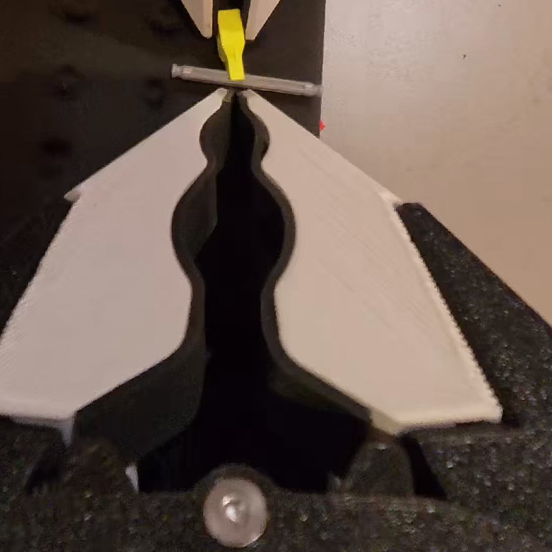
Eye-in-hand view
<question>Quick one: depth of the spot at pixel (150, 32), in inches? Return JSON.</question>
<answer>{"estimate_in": 5.6}</answer>
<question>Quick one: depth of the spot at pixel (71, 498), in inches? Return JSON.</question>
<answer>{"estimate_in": 2.2}</answer>
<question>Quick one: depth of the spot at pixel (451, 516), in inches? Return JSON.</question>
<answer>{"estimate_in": 2.3}</answer>
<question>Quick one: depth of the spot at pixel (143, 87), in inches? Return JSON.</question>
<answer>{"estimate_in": 5.6}</answer>
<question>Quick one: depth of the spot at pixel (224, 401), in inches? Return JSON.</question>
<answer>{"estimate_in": 5.8}</answer>
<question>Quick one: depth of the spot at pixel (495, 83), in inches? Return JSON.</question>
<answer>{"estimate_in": 7.2}</answer>
